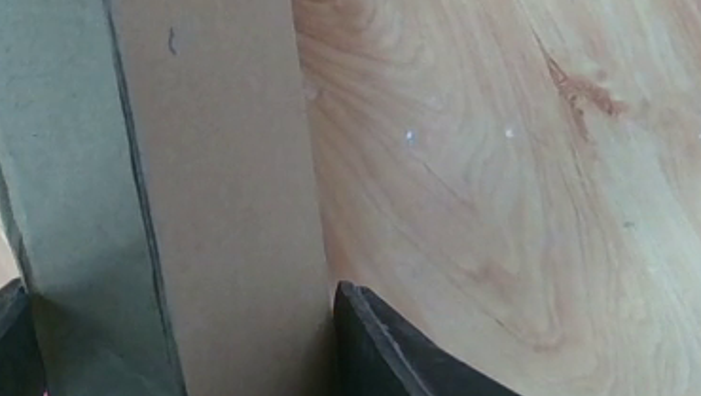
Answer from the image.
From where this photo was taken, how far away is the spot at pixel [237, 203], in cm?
11.5 cm

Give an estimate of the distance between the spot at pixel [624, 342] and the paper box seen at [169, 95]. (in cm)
17.5 cm

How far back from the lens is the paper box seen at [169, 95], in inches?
4.1 in

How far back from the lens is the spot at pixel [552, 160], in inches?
8.9 in

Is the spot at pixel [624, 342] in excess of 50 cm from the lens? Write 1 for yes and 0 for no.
0

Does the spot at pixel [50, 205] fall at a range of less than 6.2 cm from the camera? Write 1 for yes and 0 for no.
0

